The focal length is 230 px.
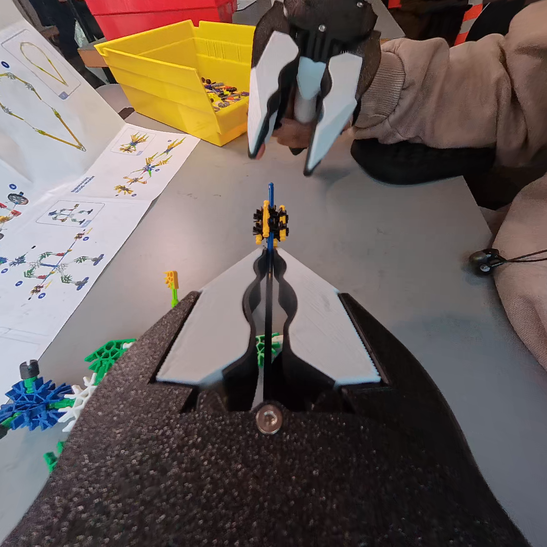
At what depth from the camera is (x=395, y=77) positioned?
266mm

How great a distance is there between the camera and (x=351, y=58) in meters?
0.174

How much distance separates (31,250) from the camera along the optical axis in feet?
0.875

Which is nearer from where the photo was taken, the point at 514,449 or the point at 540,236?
the point at 514,449

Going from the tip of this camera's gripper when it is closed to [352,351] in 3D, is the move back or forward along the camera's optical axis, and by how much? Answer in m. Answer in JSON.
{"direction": "back", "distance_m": 0.080}

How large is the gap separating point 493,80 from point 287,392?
408 mm

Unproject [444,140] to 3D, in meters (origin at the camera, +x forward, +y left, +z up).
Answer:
(0.302, -0.225, 0.176)

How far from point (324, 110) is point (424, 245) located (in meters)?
0.165

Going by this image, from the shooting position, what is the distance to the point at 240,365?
68 mm

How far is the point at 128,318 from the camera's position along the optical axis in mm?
210

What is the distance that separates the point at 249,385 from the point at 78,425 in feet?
0.413

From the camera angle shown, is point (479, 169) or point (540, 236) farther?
point (479, 169)

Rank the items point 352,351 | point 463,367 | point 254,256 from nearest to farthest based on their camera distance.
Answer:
1. point 352,351
2. point 254,256
3. point 463,367

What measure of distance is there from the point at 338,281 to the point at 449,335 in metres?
0.096

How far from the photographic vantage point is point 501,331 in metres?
0.183

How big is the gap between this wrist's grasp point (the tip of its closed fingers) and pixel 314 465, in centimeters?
12.0

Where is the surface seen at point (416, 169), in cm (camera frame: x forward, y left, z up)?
(28.3, -17.7, 12.9)

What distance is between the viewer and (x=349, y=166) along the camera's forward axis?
32.6 cm

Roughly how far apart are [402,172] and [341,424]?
12.49 inches

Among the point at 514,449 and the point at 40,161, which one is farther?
the point at 40,161

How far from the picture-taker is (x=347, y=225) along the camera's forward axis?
0.851ft

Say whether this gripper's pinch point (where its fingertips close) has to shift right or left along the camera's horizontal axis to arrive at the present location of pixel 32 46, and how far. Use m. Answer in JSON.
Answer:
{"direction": "left", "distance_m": 0.323}

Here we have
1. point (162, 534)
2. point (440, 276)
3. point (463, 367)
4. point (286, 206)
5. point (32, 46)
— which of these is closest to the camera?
point (162, 534)

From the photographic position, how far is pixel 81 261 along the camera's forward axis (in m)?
0.253

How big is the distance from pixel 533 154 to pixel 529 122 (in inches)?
1.72

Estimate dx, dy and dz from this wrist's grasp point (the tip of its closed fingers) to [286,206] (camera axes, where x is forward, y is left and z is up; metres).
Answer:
(0.133, -0.016, 0.068)

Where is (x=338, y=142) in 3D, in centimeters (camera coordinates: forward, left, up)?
(36.3, -10.3, 20.7)
